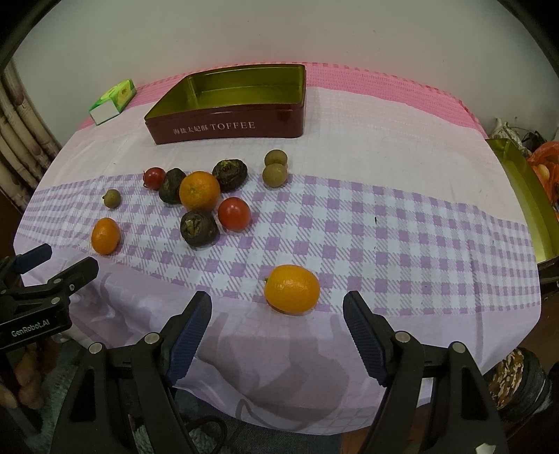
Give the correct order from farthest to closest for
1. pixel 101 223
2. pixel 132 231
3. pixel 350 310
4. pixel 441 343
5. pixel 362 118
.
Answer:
pixel 362 118 > pixel 132 231 > pixel 101 223 > pixel 441 343 > pixel 350 310

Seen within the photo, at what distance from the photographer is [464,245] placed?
18.2cm

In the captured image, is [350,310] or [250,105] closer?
[350,310]

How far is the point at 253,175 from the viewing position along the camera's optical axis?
0.773 feet

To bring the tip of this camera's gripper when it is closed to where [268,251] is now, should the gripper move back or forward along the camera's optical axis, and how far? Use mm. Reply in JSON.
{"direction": "forward", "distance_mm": 63}

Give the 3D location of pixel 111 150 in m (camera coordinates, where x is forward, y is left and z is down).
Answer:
(0.300, 0.322, -0.168)

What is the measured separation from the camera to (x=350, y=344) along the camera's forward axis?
0.152 m

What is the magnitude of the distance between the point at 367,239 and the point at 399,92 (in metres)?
0.393

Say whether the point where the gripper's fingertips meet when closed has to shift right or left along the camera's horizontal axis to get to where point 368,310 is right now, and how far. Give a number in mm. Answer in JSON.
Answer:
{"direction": "right", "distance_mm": 41}

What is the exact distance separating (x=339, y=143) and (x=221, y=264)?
208 mm

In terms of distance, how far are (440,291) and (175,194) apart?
290 mm

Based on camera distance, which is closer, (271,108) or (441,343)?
(441,343)

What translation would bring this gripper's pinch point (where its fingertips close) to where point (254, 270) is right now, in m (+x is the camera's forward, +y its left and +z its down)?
(0.056, 0.022, -0.008)

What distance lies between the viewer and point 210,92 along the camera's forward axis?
0.355 m

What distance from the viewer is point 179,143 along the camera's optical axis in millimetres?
277

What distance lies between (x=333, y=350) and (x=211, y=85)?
0.477 m

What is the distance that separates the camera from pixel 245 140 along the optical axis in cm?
26.5

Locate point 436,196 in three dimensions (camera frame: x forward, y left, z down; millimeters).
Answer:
(213, -196, -50)

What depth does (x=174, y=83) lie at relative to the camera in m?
0.411

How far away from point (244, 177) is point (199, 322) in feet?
0.542

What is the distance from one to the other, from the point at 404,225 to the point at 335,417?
0.625 ft

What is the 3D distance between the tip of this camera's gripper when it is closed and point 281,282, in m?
0.023

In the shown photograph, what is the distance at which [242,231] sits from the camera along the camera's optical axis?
20.4 centimetres

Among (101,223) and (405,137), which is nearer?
(101,223)

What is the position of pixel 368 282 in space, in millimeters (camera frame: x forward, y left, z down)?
(175, -79, 40)

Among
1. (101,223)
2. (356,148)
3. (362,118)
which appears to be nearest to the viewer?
(101,223)

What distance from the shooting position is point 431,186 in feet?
0.722
